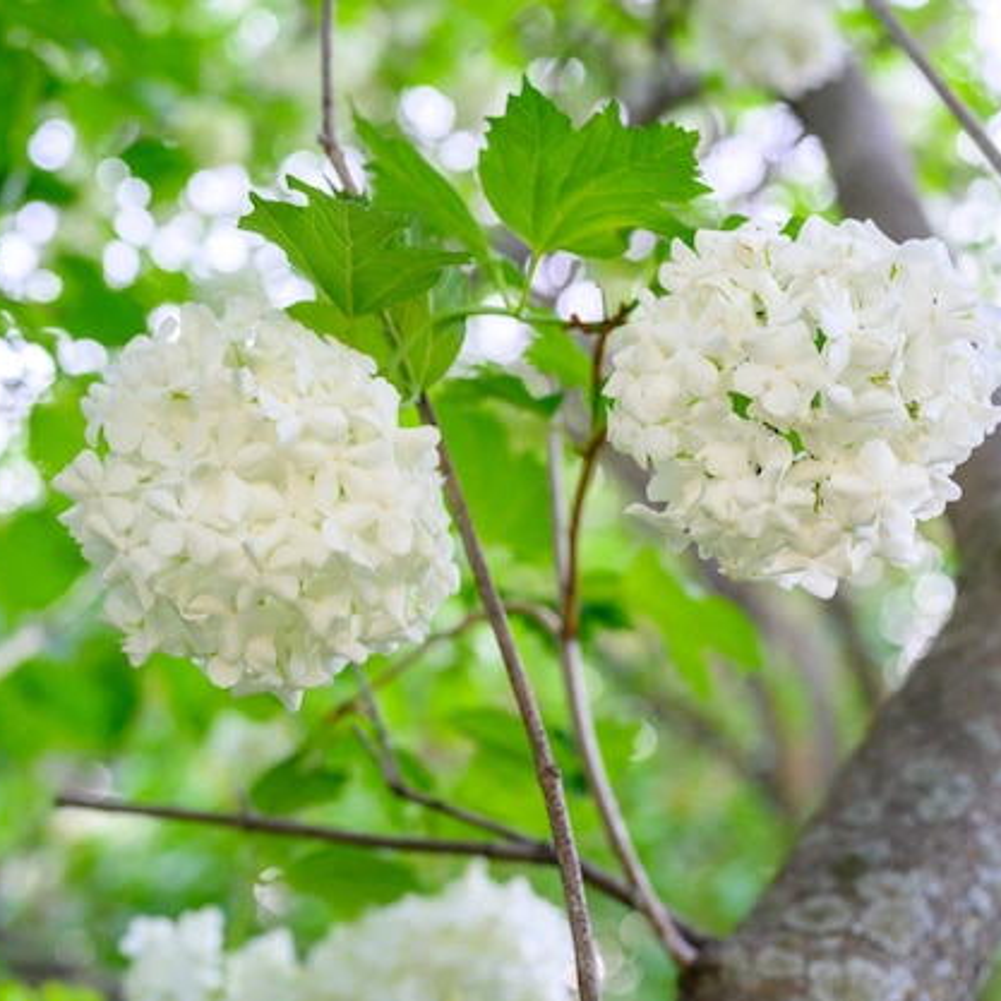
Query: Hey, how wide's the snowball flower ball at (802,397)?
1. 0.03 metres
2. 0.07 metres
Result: 2.
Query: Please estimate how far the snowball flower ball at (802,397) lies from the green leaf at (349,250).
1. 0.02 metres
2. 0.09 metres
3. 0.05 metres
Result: 2.
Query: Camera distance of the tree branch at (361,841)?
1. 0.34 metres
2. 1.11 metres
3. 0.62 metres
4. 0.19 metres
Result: 3.
